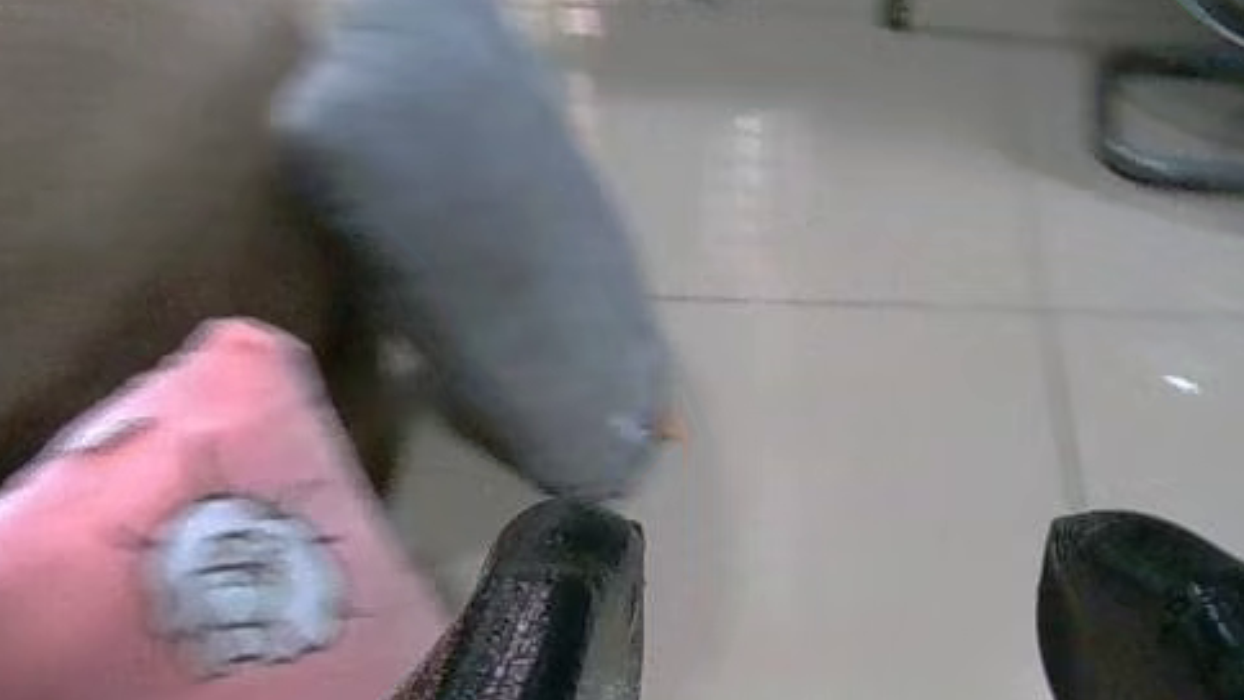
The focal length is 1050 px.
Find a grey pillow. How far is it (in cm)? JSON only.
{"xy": [423, 129], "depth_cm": 55.3}
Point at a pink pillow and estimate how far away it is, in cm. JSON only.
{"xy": [184, 608], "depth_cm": 39.3}
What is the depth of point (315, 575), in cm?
43.1
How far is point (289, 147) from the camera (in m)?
0.52
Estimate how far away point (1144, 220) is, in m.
0.98
